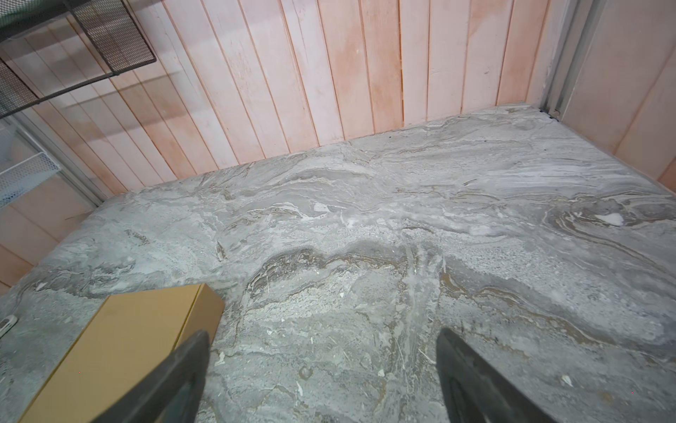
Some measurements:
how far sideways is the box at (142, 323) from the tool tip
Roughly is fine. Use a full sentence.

Compared with the fingertips, the box at (142, 323) sits off to the side by 0.21 m to the left.

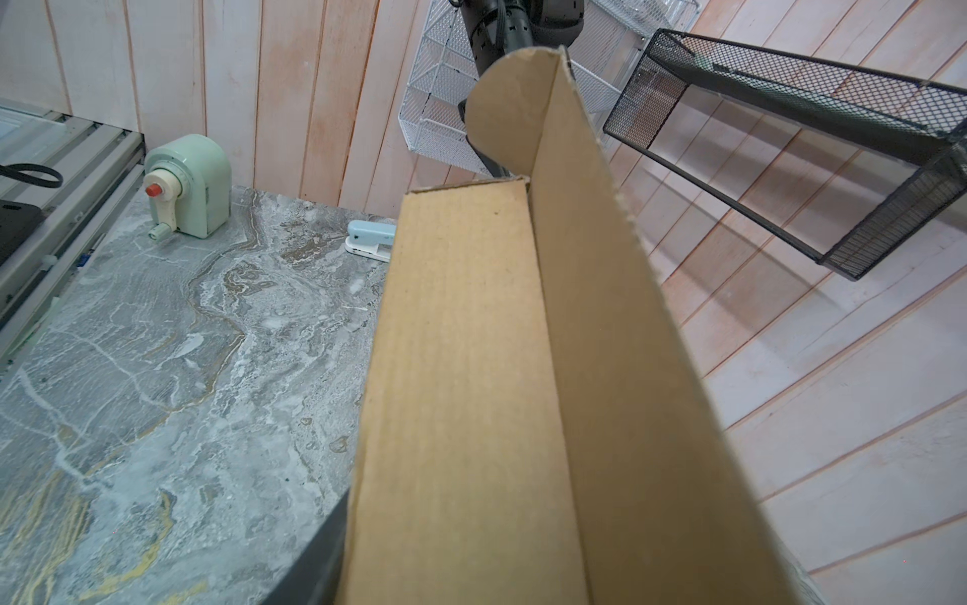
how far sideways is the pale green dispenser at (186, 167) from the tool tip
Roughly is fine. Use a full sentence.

Compared with the fingertips, the pale green dispenser at (186, 167) sits off to the side by 0.28 m to the left.

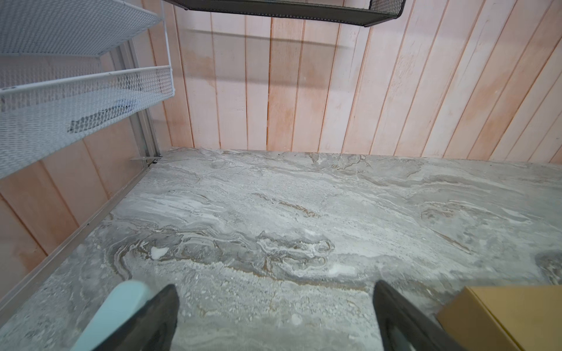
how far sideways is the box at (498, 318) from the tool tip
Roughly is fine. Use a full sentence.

Compared with the fingertips, the box at (498, 318) sits off to the side by 0.17 m to the right.

